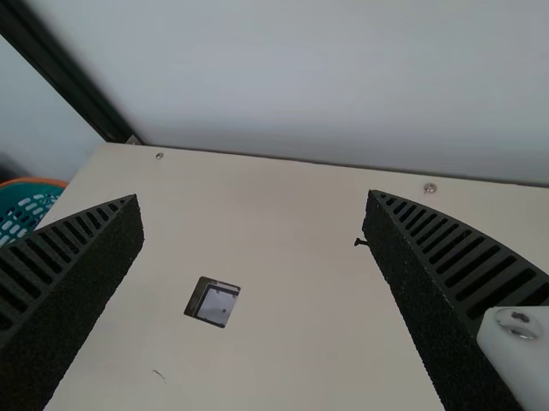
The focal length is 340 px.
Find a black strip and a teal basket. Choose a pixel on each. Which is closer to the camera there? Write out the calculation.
Black strip: pixel (21, 27), depth: about 46.8 cm
Teal basket: pixel (26, 201), depth: about 79.2 cm
Compare the depths: 46.8 < 79.2
Answer: black strip
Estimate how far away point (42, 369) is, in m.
0.070
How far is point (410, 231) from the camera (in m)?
0.094
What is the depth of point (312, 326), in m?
0.362
